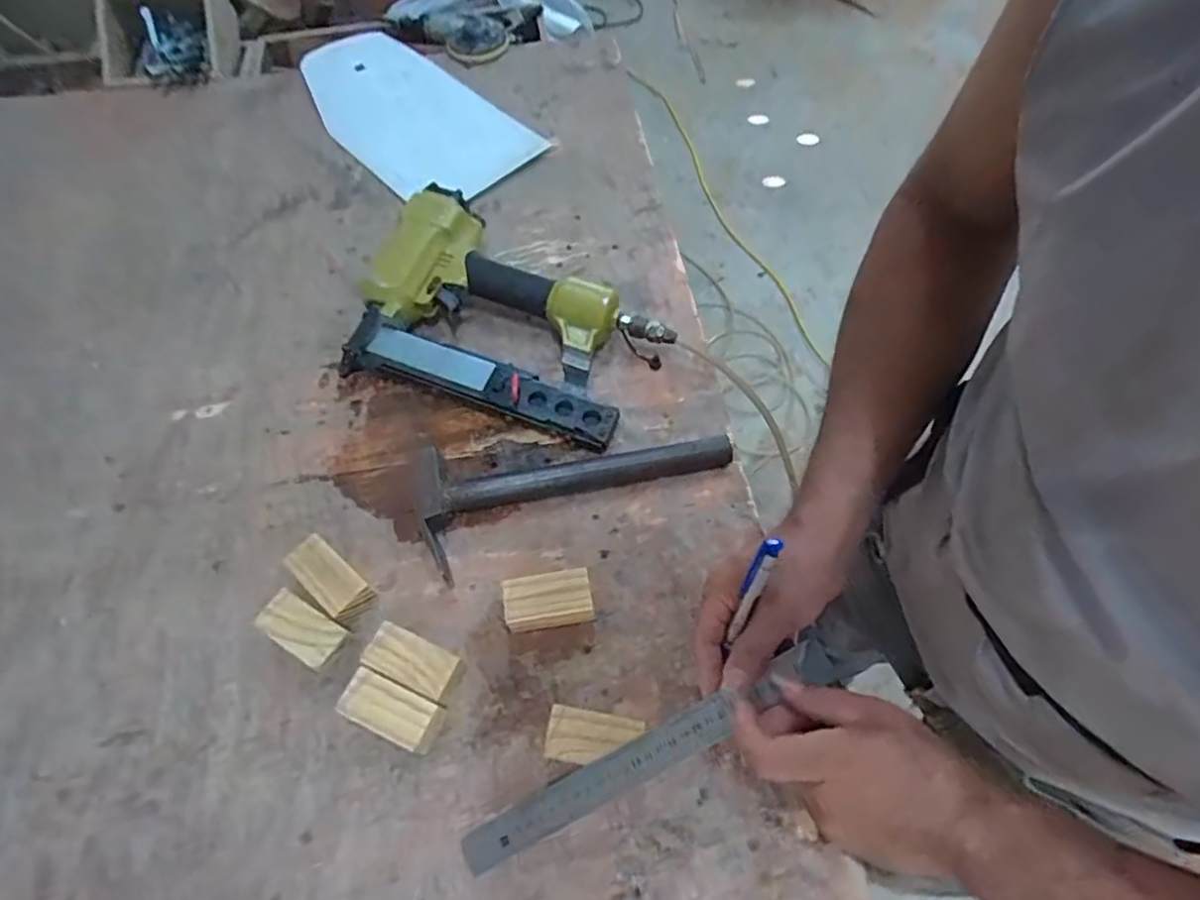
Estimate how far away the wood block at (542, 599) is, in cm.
53.9
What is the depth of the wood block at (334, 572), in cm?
54.6
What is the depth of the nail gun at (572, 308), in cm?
66.8
